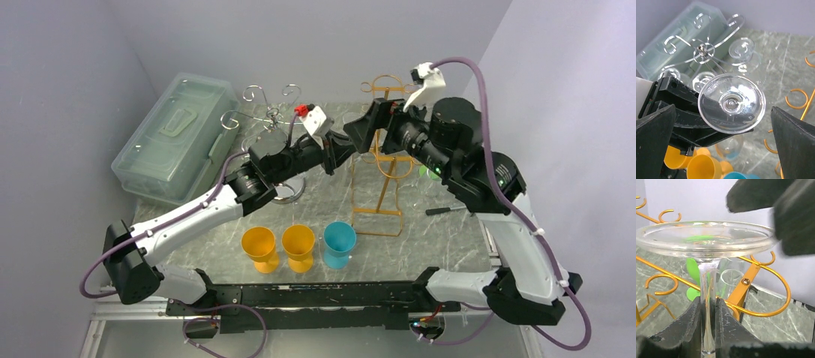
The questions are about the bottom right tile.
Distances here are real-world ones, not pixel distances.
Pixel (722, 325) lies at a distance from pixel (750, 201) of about 8.3 cm.
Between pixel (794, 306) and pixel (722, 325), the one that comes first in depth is pixel (722, 325).
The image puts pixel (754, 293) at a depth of 69.3 cm.
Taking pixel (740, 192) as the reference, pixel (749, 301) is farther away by 53.3 cm.
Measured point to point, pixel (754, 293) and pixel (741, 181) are 58.9 cm apart.
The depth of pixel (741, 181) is 12.8 cm.
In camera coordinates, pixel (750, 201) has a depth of 13.3 cm.
